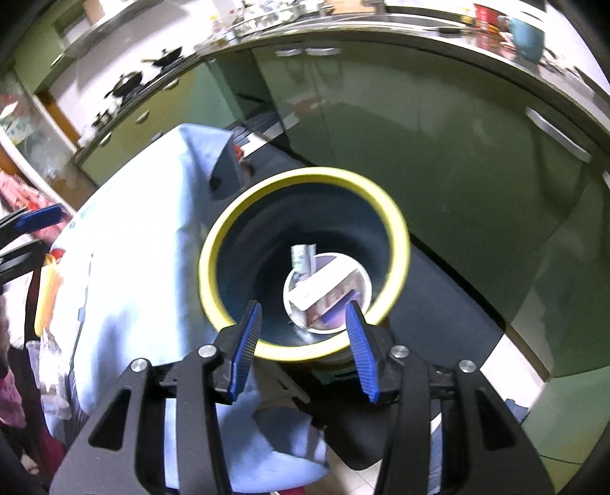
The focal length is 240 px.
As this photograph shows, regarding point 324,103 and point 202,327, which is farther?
point 324,103

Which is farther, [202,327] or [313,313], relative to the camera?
[313,313]

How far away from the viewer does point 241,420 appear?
0.169 metres

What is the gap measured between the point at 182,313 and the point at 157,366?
13.4 cm

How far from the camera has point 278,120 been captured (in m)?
1.097

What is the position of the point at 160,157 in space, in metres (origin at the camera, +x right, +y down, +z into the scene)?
(-0.256, -0.167, 0.344)

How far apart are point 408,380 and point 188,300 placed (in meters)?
0.206

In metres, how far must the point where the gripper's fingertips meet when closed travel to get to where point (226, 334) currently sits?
0.052

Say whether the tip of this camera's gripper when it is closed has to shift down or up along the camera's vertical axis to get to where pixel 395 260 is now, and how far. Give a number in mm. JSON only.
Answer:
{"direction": "up", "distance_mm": 27}

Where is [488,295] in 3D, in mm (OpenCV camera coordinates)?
(636, 156, 602)

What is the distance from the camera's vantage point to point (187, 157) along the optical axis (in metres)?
0.337

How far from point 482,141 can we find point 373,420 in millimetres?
854

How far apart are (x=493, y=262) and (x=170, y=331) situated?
0.744 metres

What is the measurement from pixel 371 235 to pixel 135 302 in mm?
289

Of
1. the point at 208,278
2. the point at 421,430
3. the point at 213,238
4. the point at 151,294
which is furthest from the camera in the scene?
the point at 213,238

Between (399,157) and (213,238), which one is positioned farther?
(399,157)

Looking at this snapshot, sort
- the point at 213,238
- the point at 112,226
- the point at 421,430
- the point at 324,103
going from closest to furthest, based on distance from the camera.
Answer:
the point at 421,430 → the point at 213,238 → the point at 112,226 → the point at 324,103

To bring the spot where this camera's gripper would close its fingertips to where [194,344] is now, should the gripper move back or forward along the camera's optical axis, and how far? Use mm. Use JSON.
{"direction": "forward", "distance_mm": 53}

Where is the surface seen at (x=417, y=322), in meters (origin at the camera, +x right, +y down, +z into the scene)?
(0.412, 0.259, 0.743)

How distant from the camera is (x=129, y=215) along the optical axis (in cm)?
29.9

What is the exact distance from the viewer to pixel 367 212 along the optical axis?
26.9cm

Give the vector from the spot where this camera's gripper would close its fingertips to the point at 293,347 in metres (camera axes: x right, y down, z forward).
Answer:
(-0.009, 0.047, 0.059)

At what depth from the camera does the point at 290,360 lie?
182mm

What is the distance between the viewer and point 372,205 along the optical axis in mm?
253

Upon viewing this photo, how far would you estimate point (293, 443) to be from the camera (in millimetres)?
240

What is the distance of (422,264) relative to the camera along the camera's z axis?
839 mm

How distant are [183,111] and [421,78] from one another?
5.573ft
